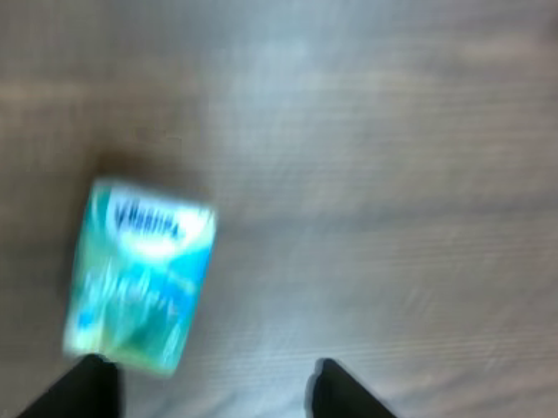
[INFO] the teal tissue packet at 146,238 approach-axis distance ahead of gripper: 3.7in.
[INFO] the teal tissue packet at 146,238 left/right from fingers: Left by 1.0in.
